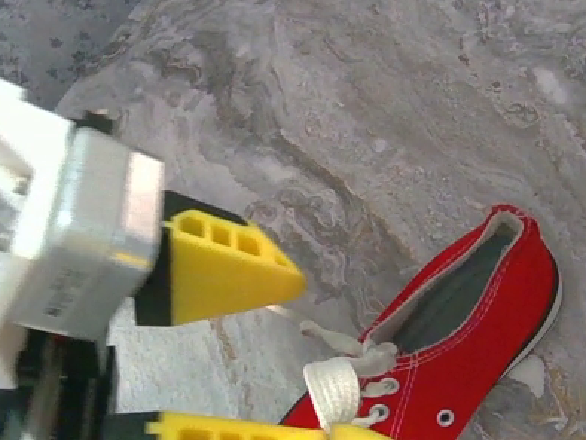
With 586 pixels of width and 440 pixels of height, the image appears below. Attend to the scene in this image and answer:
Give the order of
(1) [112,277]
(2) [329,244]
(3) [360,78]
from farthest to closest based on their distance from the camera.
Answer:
(3) [360,78] → (2) [329,244] → (1) [112,277]

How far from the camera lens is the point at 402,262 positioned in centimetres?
35.5

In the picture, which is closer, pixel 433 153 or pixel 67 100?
pixel 433 153

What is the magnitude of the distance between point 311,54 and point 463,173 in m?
0.175

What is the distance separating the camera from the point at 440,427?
10.54 inches

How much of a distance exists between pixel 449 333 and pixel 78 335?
165 millimetres

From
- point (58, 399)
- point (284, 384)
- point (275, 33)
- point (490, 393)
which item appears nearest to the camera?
point (58, 399)

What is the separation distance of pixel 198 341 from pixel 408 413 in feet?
0.594

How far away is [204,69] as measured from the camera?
0.524 metres

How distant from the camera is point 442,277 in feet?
0.908

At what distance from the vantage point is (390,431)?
26.8 centimetres

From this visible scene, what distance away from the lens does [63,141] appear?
0.490 feet

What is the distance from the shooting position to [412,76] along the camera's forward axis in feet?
1.348

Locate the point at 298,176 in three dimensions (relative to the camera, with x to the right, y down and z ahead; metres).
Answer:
(0.004, -0.032, 0.422)

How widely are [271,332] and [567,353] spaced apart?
17.9cm

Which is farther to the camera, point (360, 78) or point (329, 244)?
point (360, 78)

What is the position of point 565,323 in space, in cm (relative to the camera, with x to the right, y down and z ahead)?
(14.3, 5.4, 29.5)

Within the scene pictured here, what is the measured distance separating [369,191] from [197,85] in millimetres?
213

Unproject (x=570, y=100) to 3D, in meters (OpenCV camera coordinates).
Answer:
(0.169, -0.073, 0.346)

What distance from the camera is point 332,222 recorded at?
391mm

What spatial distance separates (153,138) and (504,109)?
297mm

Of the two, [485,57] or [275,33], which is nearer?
[485,57]

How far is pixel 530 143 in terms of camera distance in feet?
1.138
